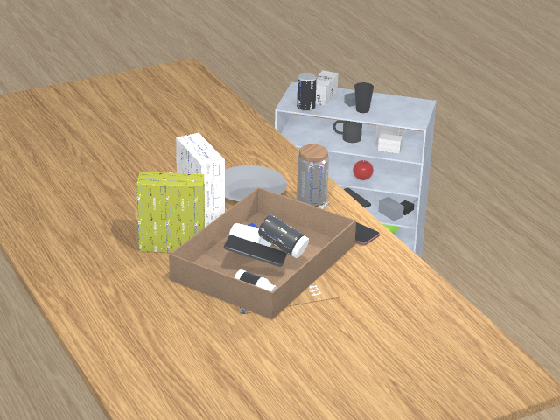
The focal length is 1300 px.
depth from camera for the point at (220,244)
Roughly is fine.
3.4 metres
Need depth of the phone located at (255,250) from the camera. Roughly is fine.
3.2 metres
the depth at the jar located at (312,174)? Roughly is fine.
3.5 metres
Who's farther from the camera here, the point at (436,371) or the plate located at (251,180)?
the plate located at (251,180)
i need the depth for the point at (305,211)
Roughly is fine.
3.4 metres
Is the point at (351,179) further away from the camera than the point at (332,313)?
yep
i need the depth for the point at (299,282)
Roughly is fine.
3.2 metres
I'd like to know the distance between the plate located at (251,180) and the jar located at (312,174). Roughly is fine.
0.2 metres
